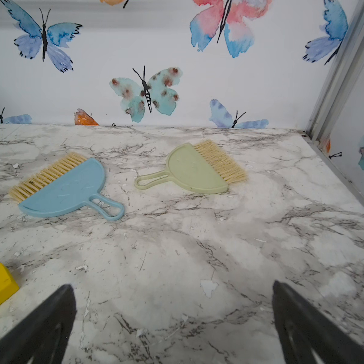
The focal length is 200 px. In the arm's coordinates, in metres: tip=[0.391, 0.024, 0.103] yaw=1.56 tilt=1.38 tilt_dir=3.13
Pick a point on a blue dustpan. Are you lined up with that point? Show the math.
Blue dustpan: at (67, 189)
Where the gripper would land, going straight down: (167, 361)
Error right in the picture ≈ -0.143 m
Error up in the picture ≈ 0.173 m
Picture right, in the arm's axes = (cos(yaw), sin(yaw)) = (cos(1.56), sin(1.56)) = (0.011, 1.000)
Picture up, in the arm's axes = (-sin(yaw), cos(yaw)) = (-1.000, 0.011)
Move = error right × picture right + error up × picture up = -0.143 × (0.011, 1.000) + 0.173 × (-1.000, 0.011) = (-0.175, -0.141) m
Target = tip + move = (0.391, 0.024) + (-0.175, -0.141) = (0.216, -0.117) m
Length of the move = √((-0.175)² + (-0.141)²) = 0.225 m
Lined up (within 0.02 m)? 0.225 ≥ 0.02, so no
